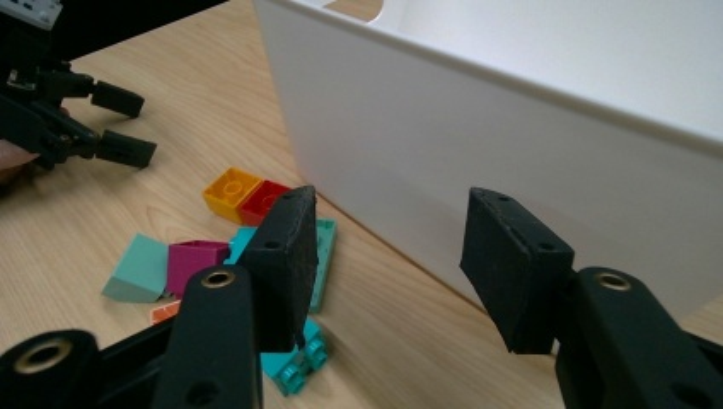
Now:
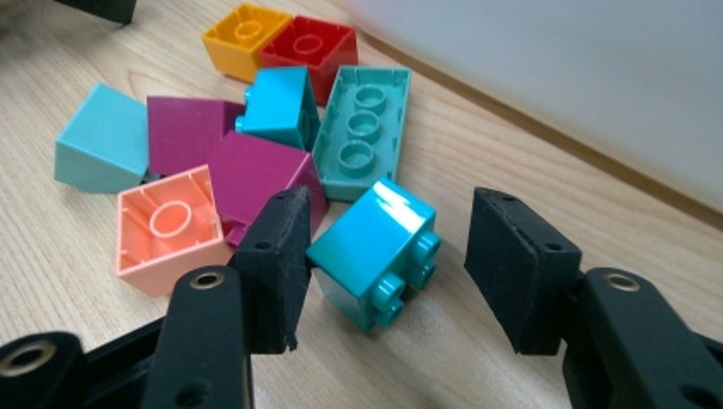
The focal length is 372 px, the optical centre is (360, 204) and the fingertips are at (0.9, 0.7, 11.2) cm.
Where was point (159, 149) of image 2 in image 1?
[173, 276]
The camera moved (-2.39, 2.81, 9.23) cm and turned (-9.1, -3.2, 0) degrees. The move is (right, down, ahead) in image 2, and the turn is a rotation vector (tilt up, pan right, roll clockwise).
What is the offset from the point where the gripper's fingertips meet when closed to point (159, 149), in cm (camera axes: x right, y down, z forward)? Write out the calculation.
In image 1: (173, 276)
Lens distortion: small
With the camera's turn undone = (173, 276) rotated by (9.1, 3.2, 0) degrees = (201, 215)
Parallax in y = 215 - 149 = 66 px
Pixels from centre = 215 - 204 = 11 px
Depth = (focal length * move down - pixels from centre * move ahead) / parallax = (372 * 2.81 - 11 * 9.23) / 66 = (1045.32 - 101.53) / 66 = 943.79 / 66 = 14.3 cm
Right of the camera = (x - centre x) * depth / focal length = (159 - 360) * 14.3 / 372 = -7.7 cm
Down from the camera = (y - centre y) * depth / focal length = (149 - 204) * 14.3 / 372 = -2.1 cm
From the fingertips = (right, down, depth) - fingertips = (-7.7, -2.1, 14.3) - (0.9, 0.7, 11.2) = (-8.6, -2.8, 3.1) cm
Between the fingers? no
